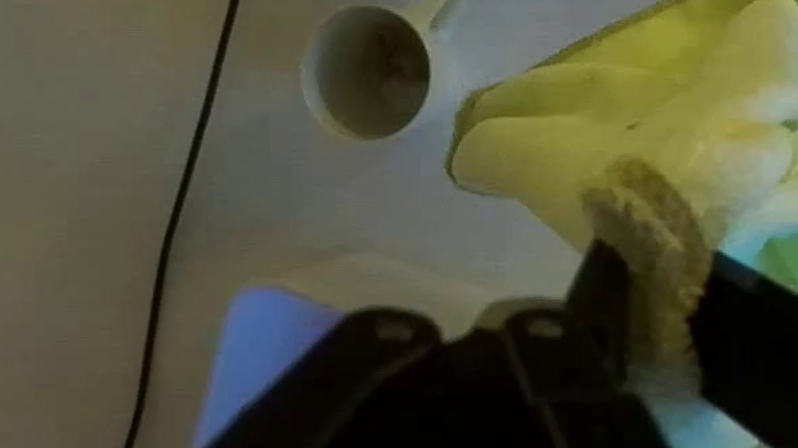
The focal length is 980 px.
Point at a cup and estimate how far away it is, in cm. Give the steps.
Pixel: (376, 71)
Edge pixels: (303, 90), (449, 49)
Size in the image = sqrt((449 - 303)^2 + (90 - 49)^2) = 152 px
True size ≈ 9.0 cm
Depth = focal length * true size / size in the image = 980 * 9.0 / 152 = 58.0 cm
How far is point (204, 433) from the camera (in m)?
0.551
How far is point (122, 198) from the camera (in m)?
0.740
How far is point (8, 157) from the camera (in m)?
0.765
